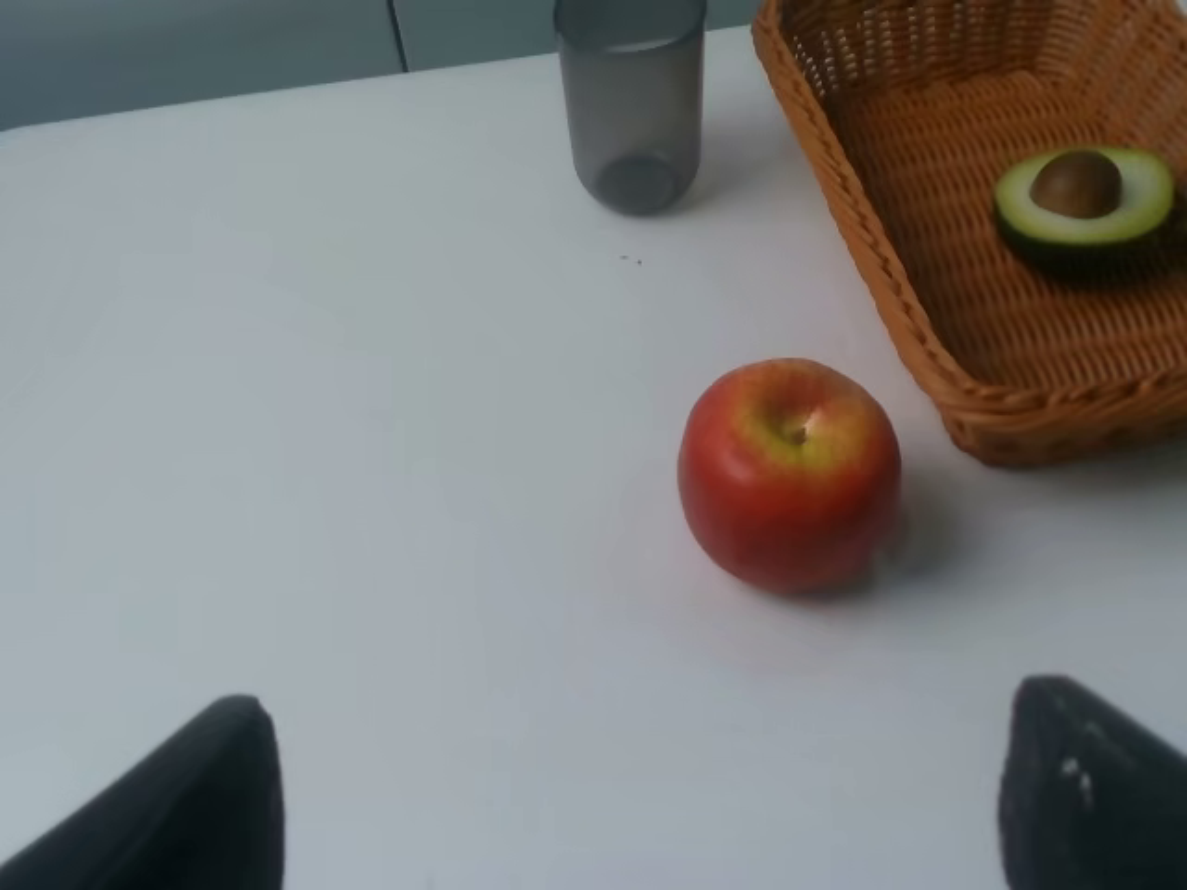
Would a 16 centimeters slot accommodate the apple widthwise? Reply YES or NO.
YES.
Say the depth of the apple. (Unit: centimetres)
39.0 centimeters.
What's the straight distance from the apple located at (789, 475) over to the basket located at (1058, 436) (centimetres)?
11.0 centimeters.
